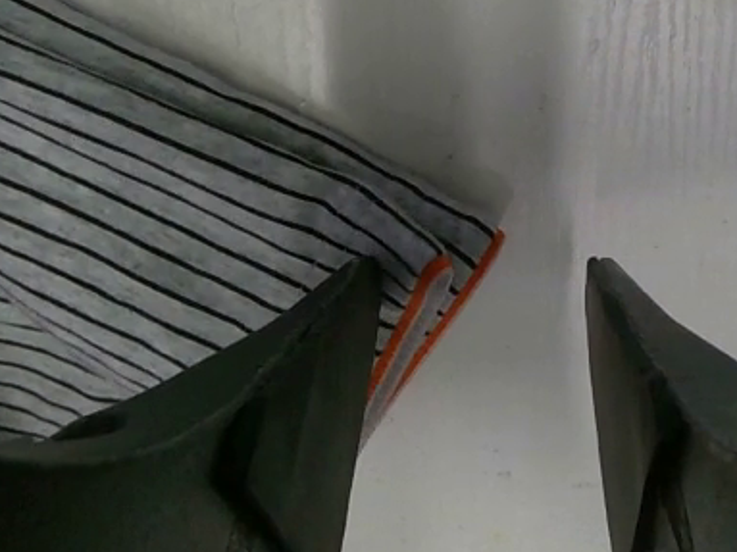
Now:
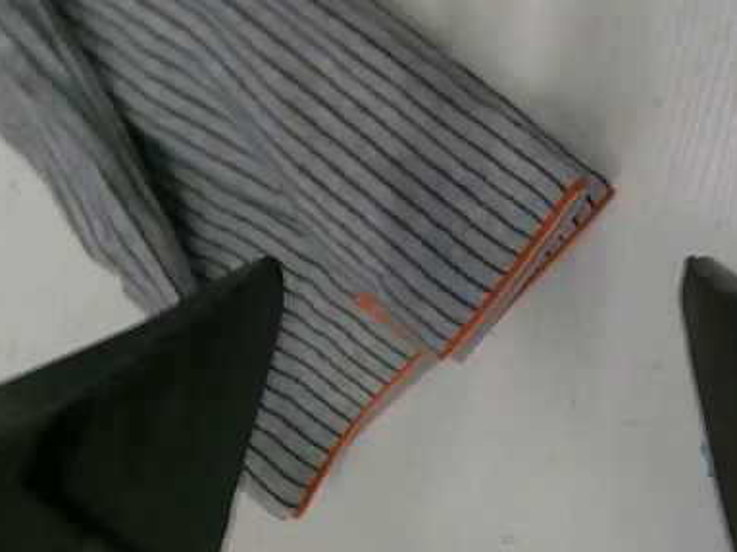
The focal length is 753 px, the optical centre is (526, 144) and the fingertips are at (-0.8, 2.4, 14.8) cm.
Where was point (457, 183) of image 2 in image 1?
[273, 272]
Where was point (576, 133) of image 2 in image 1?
[441, 159]
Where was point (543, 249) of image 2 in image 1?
[417, 334]
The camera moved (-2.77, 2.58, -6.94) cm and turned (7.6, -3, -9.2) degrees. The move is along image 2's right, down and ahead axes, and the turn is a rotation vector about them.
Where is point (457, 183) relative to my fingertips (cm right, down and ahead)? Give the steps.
Same point in image 1: (273, 272)
Lens distortion: small
Without the rotation = (273, 272) rotated by (-7.6, 3, 9.2) degrees = (284, 334)
Disparity in x = 284 − 457 = -173 px
Pixels from centre = 284 − 526 = -242 px
Depth = (focal length × move right − pixels from centre × move ahead) ÷ disparity = (753 × (-2.77) − (-242) × (-6.94)) ÷ (-173) = (-2085.81 − 1679.48) ÷ (-173) = -3765.29 ÷ (-173) = 21.8 cm
Right of the camera = (x − centre x) × depth ÷ focal length = (457 − 526) × 21.8 ÷ 753 = -2.0 cm
Down from the camera = (y − centre y) × depth ÷ focal length = (183 − 144) × 21.8 ÷ 753 = 1.1 cm
From the fingertips = (right, down, depth) − fingertips = (-2.0, 1.1, 21.8) − (-0.8, 2.4, 14.8) = (-1.2, -1.3, 7.0) cm
If I closed now, would that point be between the fingertips? no
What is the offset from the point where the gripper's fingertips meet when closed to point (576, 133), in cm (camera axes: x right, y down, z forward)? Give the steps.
Same point in image 1: (441, 159)
Lens distortion: small
Without the rotation = (441, 159) rotated by (-7.6, 3, 9.2) degrees = (471, 248)
Disparity in y = 248 − 133 = 115 px
Pixels from centre = 248 − 144 = 104 px
Depth = (focal length × move down − pixels from centre × move ahead) ÷ disparity = (753 × 2.58 − 104 × (-6.94)) ÷ 115 = (1942.74 − (-721.76)) ÷ 115 = 2664.5 ÷ 115 = 23.2 cm
Right of the camera = (x − centre x) × depth ÷ focal length = (576 − 526) × 23.2 ÷ 753 = 1.5 cm
Down from the camera = (y − centre y) × depth ÷ focal length = (133 − 144) × 23.2 ÷ 753 = -0.3 cm
From the fingertips = (right, down, depth) − fingertips = (1.5, -0.3, 23.2) − (-0.8, 2.4, 14.8) = (2.3, -2.7, 8.4) cm
If I closed now, would that point be between the fingertips? no
